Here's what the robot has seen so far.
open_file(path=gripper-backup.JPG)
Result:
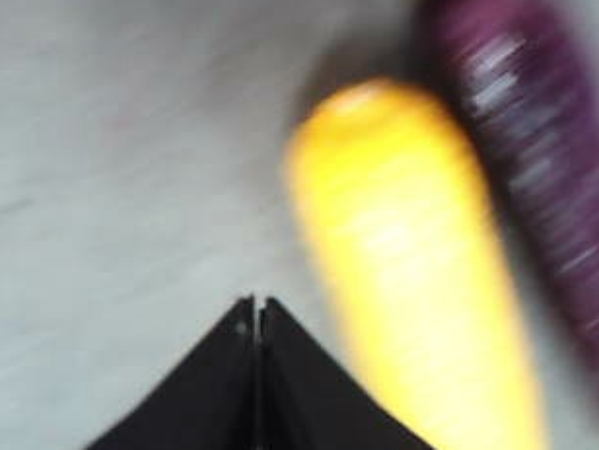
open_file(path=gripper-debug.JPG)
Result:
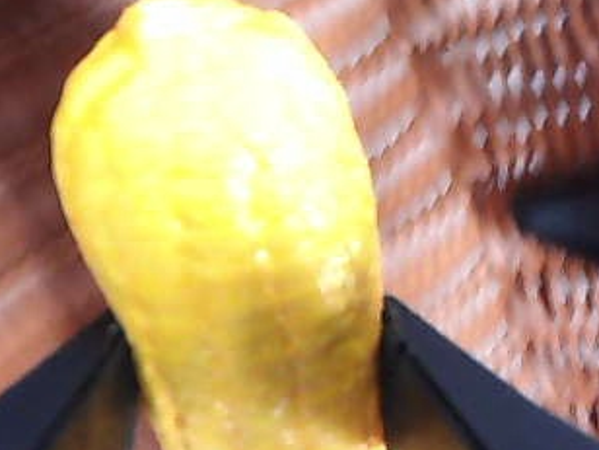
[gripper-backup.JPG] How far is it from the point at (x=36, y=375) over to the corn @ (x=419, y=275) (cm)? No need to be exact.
10 cm.
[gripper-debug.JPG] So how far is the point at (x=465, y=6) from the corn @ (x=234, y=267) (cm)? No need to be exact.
11 cm.
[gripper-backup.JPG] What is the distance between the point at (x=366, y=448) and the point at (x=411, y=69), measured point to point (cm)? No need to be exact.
17 cm.
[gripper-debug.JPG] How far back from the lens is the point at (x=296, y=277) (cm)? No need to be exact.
14 cm.
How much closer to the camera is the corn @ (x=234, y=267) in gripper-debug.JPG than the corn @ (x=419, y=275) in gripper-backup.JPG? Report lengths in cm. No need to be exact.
8 cm.
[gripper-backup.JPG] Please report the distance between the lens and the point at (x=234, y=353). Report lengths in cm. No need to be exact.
11 cm.
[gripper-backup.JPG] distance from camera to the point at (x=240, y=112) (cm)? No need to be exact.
23 cm.
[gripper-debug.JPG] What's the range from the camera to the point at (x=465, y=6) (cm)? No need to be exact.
21 cm.
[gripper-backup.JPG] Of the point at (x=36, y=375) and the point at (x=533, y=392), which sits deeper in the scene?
The point at (x=533, y=392).
